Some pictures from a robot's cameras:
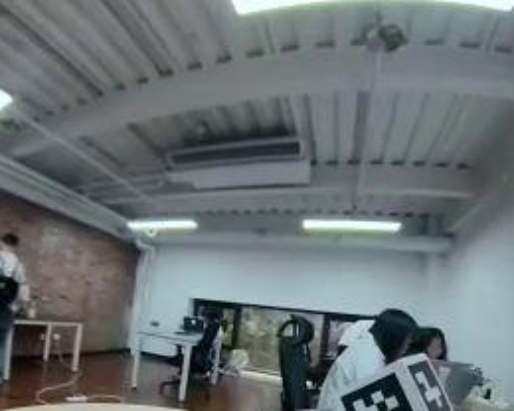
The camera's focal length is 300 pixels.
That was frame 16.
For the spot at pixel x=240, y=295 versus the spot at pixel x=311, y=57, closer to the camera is the spot at pixel x=311, y=57.
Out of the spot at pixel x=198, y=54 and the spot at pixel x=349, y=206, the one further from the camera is the spot at pixel x=349, y=206.
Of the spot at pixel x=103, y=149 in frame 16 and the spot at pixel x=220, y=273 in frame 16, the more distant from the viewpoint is the spot at pixel x=220, y=273 in frame 16.
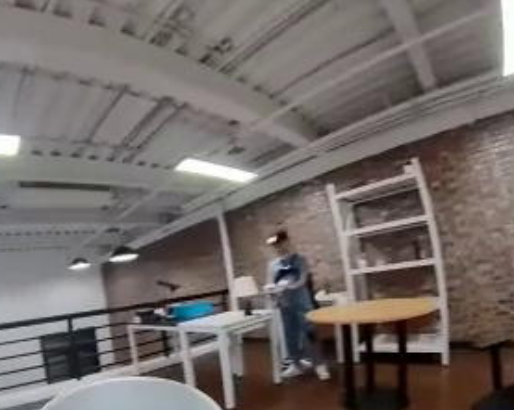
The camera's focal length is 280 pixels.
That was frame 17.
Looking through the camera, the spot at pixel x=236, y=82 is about 9.3 feet away.
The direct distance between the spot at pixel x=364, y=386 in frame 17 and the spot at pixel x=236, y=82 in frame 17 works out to 9.8 feet.
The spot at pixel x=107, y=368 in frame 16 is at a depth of 12.2 feet.
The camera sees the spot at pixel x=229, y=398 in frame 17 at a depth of 6.7 feet.
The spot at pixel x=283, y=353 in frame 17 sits 10.9 feet from the camera.
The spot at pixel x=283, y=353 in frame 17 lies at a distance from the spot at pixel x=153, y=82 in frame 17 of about 10.5 feet.
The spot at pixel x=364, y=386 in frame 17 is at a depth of 7.6 feet.
